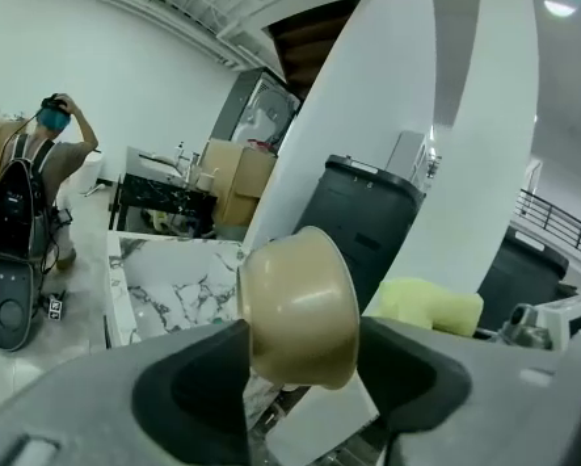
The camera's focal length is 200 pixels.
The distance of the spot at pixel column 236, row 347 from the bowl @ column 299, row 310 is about 3 centimeters.
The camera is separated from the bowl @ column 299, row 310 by 9 centimeters.
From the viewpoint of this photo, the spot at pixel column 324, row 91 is 99 centimeters away.
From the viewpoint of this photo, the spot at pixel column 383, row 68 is 121 centimeters away.
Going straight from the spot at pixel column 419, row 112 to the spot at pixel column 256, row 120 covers 209 centimeters.
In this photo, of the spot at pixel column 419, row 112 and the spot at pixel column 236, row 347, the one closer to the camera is the spot at pixel column 236, row 347.
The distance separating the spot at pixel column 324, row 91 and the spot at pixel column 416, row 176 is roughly 174 centimeters.
